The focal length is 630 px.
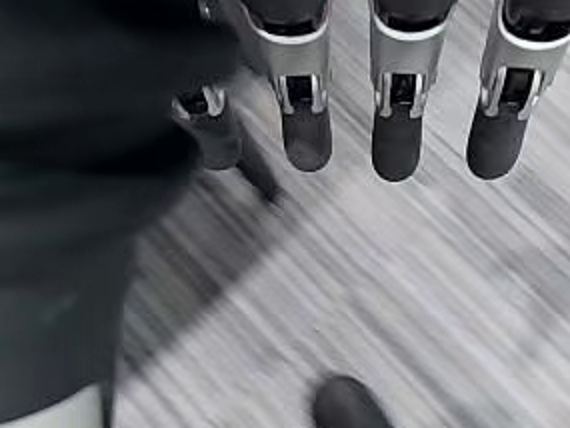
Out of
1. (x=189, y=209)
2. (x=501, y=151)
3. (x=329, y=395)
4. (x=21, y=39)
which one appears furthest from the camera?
(x=189, y=209)

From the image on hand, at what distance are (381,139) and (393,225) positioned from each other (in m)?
0.44

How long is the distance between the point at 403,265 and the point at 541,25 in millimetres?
493

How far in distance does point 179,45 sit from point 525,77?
100 millimetres

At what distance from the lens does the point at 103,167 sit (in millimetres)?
66

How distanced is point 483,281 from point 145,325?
0.33 meters

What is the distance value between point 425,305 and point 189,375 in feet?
0.78

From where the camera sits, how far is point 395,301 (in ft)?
1.95

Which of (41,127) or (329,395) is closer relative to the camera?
(41,127)

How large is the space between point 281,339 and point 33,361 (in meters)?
0.54

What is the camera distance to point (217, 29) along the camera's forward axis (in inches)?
2.81

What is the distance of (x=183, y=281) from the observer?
0.64 meters

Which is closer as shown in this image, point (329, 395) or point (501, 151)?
point (501, 151)

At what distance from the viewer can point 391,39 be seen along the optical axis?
0.17 metres

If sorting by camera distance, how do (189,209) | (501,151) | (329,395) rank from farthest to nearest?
(189,209) > (329,395) > (501,151)

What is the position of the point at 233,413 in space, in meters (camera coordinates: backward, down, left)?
(-0.585, 0.188, 0.049)

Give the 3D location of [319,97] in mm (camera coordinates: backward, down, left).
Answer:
(-170, -30, -9)

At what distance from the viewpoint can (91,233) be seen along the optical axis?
66 mm

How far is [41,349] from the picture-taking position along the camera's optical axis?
2.70 inches

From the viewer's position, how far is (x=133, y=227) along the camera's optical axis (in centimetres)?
7.2

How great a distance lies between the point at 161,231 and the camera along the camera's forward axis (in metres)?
0.66

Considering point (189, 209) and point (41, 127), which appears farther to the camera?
point (189, 209)

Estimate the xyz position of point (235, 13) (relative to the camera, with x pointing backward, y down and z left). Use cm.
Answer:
(-10.7, -3.1, 0.7)
